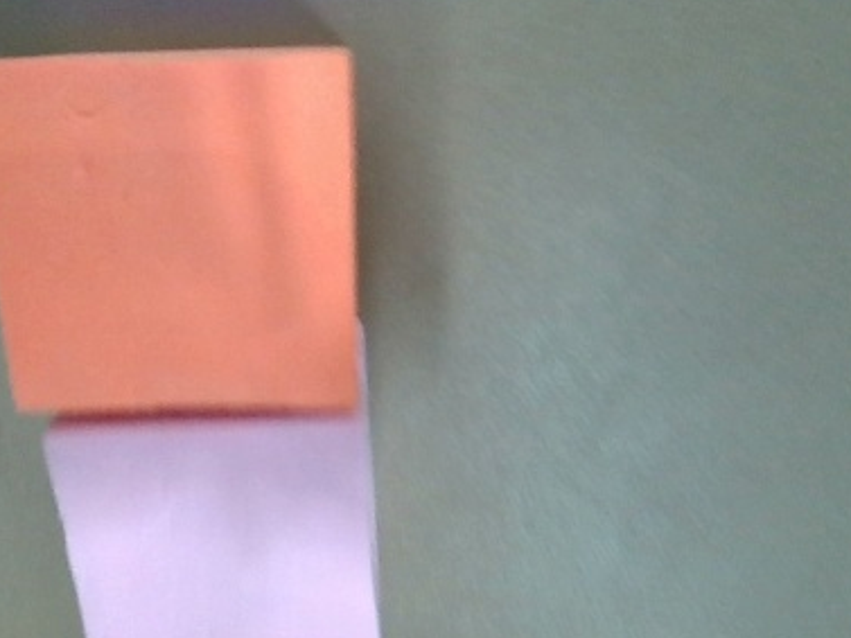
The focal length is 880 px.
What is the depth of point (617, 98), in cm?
19.1
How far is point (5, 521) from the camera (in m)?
0.23
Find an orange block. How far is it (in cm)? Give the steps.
Location: (163, 195)
Endpoints: (154, 53), (161, 411)
Size in the image = sqrt((161 - 154)^2 + (411 - 53)^2) = 358 px
True size: about 6.0 cm
Distance from the camera = focal length * true size / size in the image = 880 * 6.0 / 358 = 14.7 cm
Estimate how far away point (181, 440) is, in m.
0.16
